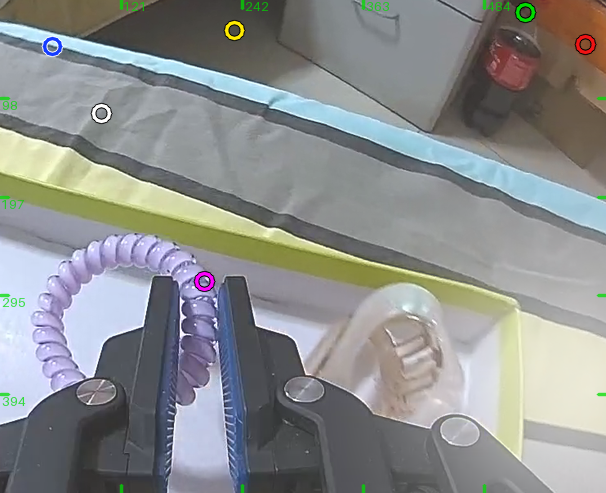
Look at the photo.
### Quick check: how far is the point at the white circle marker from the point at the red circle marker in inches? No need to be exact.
38

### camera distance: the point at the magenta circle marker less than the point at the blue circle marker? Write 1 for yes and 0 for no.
1

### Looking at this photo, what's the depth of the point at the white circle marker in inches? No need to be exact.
8

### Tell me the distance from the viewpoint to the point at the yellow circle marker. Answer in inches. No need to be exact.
40

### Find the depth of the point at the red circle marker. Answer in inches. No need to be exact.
33

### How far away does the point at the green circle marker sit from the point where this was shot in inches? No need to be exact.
33

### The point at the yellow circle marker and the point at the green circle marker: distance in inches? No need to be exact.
24

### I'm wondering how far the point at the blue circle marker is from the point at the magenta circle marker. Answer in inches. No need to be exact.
7

